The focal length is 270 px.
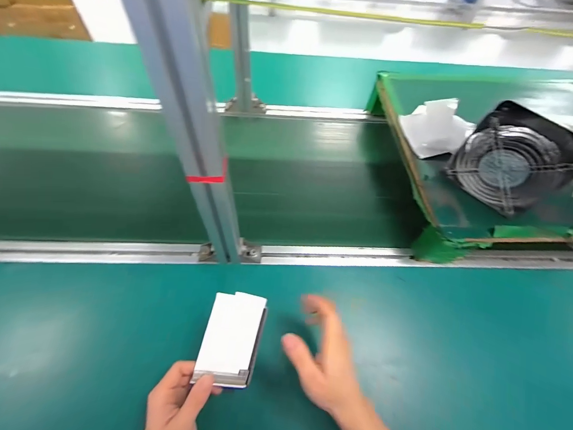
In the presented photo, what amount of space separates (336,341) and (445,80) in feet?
3.703

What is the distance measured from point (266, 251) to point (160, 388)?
0.910ft

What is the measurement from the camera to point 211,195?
1.103 ft

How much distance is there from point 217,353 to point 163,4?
0.375 meters

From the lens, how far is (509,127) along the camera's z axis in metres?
0.424

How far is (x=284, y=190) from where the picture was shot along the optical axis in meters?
0.841

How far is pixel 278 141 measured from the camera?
2.576 ft

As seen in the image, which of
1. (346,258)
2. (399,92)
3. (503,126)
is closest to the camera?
(503,126)

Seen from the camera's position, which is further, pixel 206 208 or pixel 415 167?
pixel 415 167

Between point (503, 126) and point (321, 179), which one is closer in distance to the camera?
point (503, 126)

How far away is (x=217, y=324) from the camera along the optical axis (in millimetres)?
369

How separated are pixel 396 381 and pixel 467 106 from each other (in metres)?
1.038

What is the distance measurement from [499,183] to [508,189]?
1.7cm

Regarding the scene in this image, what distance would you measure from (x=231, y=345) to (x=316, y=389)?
0.126m

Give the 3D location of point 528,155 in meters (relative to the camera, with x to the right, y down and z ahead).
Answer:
(0.375, -0.092, 0.421)

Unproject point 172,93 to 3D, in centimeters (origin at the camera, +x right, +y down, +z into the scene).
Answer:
(-9.2, -9.8, 21.9)

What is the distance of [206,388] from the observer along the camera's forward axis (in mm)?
348

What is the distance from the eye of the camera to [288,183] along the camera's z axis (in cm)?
83.6

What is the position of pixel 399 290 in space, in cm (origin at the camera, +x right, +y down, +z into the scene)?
(39.8, 26.4, 95.8)

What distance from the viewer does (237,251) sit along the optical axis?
1.616 ft

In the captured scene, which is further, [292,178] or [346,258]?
[292,178]

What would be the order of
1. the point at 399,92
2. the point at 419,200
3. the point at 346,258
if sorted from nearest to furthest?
the point at 419,200, the point at 346,258, the point at 399,92

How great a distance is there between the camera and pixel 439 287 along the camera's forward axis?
2.942ft
